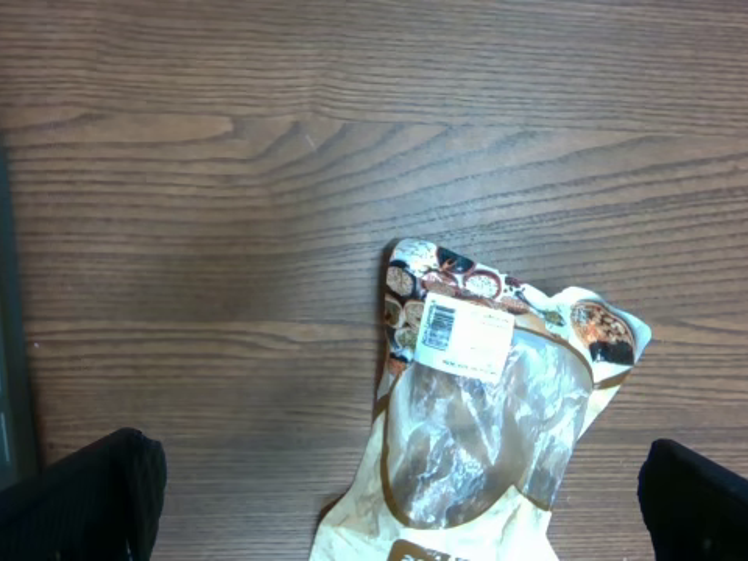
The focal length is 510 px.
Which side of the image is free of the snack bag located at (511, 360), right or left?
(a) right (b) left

b

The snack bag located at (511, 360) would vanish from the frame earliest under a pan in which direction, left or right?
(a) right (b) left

b

